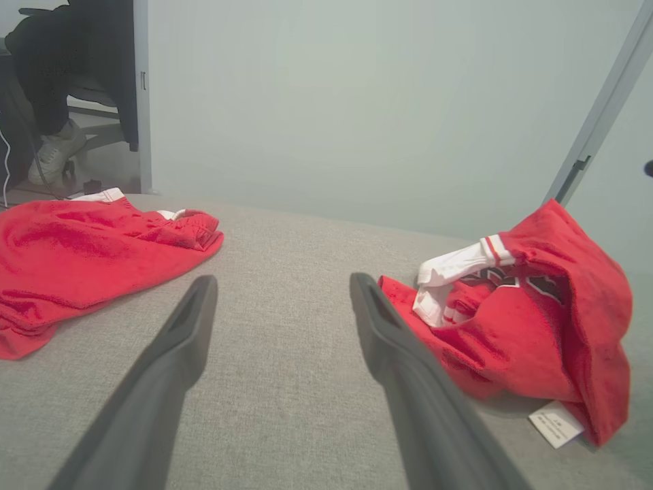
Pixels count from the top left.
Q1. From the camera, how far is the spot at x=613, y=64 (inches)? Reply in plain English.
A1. The camera is separated from the spot at x=613, y=64 by 28.7 inches.

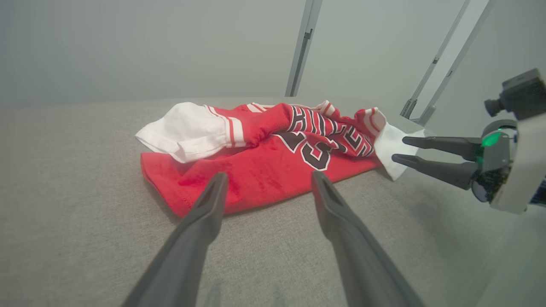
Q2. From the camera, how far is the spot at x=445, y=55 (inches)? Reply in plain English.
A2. The camera is separated from the spot at x=445, y=55 by 45.8 inches.

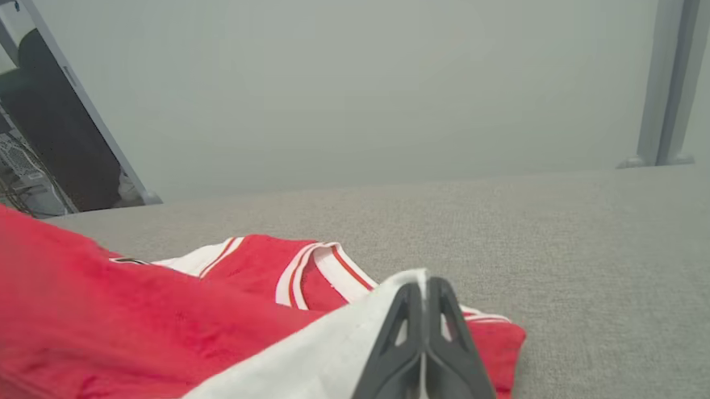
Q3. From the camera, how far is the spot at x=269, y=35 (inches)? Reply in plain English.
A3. The camera is separated from the spot at x=269, y=35 by 25.3 inches.

